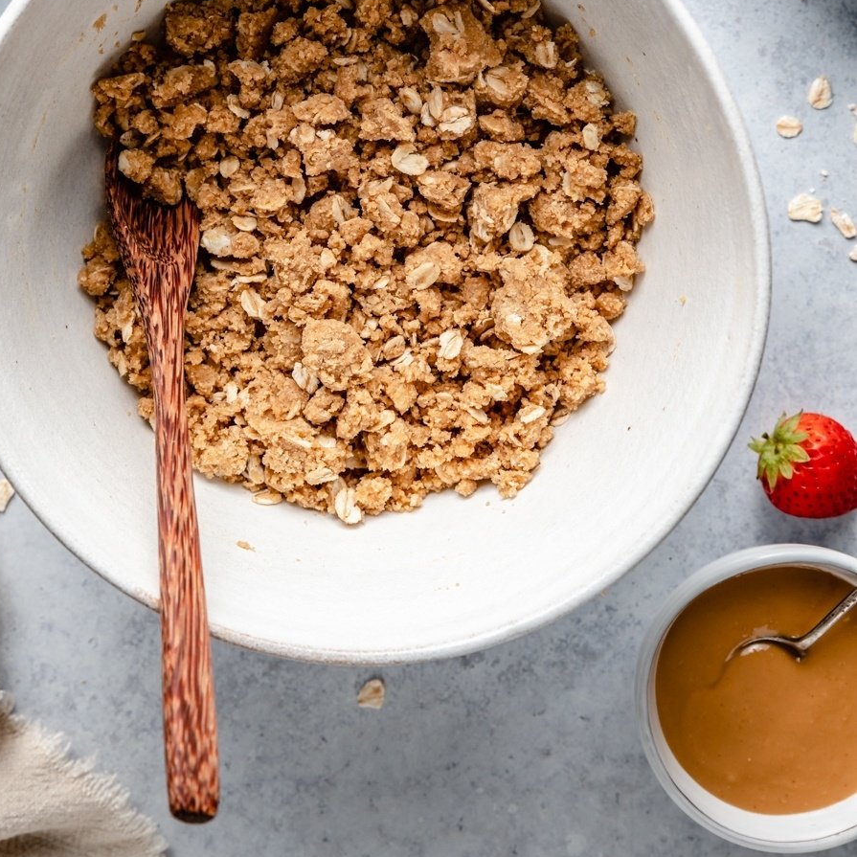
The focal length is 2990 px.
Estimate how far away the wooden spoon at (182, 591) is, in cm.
81.8
